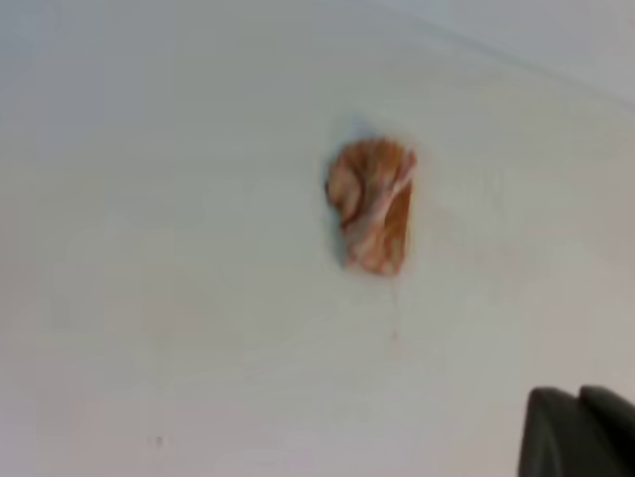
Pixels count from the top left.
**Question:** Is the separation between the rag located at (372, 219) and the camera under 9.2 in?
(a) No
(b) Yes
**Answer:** (a)

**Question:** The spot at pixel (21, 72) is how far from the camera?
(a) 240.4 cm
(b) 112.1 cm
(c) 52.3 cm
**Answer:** (c)

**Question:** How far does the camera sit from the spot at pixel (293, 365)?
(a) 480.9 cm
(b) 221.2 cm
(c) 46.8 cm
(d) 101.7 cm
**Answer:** (c)

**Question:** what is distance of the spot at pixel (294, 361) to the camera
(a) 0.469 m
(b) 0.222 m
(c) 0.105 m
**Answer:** (a)

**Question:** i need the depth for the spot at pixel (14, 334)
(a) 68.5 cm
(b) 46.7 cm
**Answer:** (b)

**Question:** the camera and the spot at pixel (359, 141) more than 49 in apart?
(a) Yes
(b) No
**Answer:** (b)

